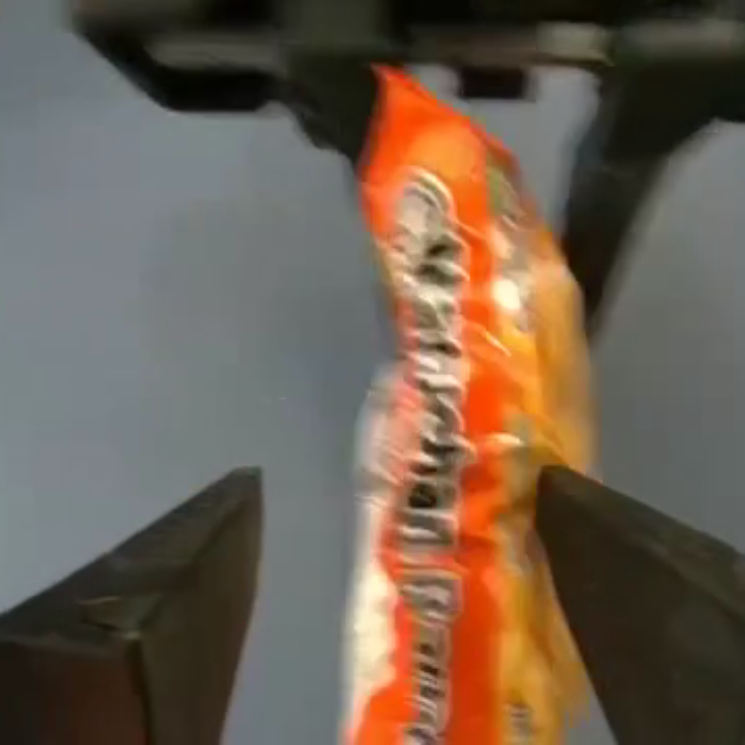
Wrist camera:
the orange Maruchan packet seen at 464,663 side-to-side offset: Right: 0.9 cm.
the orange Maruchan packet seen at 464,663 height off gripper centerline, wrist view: Down: 2.0 cm.
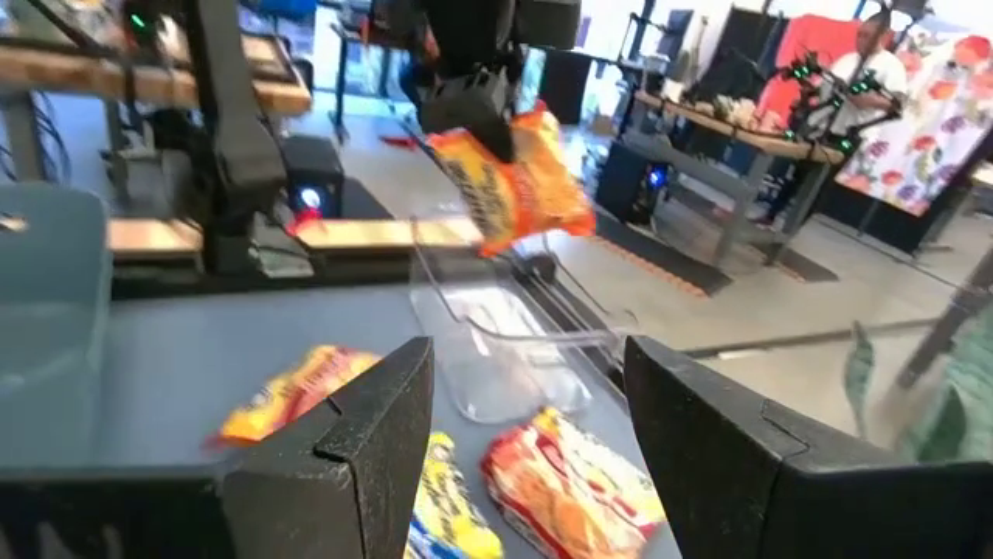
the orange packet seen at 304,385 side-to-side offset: Left: 15.0 cm.
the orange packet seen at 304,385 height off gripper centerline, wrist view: Down: 15.1 cm.
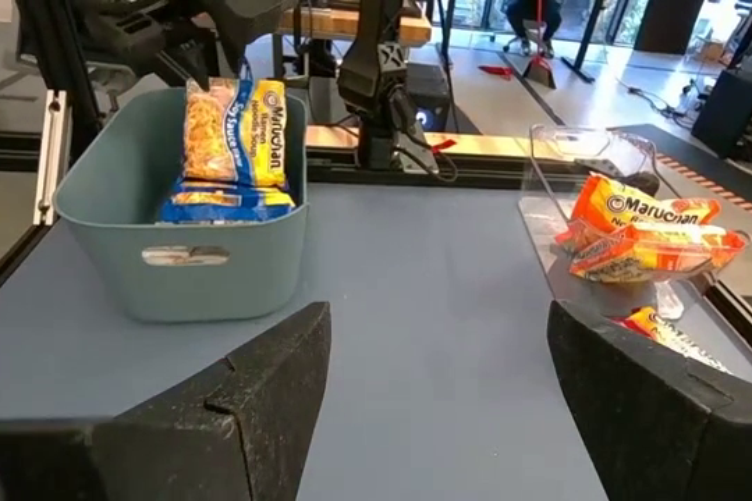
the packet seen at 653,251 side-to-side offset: Right: 21.1 cm.
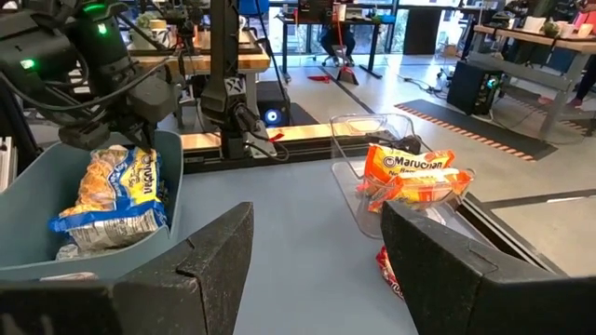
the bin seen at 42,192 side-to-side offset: Left: 34.1 cm.
